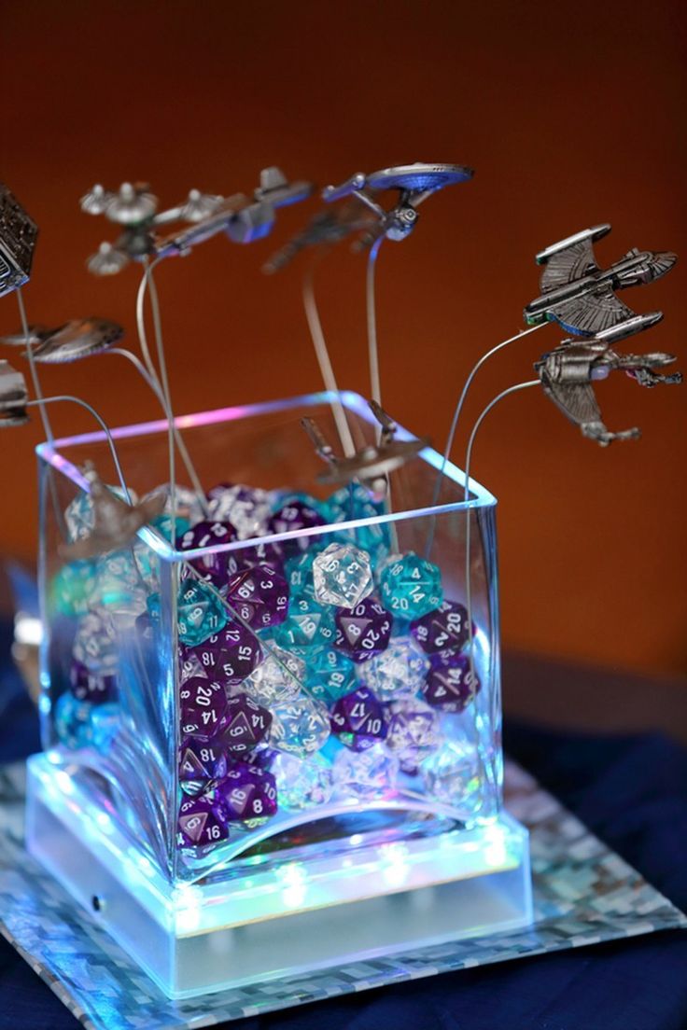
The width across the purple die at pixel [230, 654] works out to 2 cm.
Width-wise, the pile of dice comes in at 12 cm.
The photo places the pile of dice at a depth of 81 cm.
